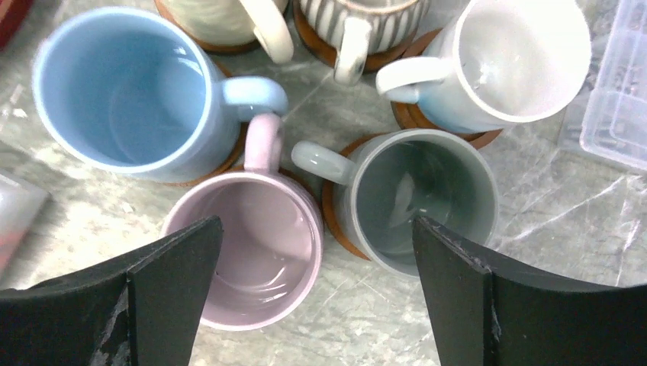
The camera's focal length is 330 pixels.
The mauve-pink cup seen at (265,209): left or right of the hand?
Left.
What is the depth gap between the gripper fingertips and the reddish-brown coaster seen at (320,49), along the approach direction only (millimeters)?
About 176 millimeters.
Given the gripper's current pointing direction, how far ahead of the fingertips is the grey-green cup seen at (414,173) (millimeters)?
The grey-green cup seen at (414,173): 106 millimeters.
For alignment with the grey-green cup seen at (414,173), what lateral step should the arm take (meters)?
Close to 0.078 meters right.
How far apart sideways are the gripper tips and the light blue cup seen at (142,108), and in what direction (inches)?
5.5 inches left, roughly.
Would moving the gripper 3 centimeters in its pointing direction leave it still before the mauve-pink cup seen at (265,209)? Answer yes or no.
yes
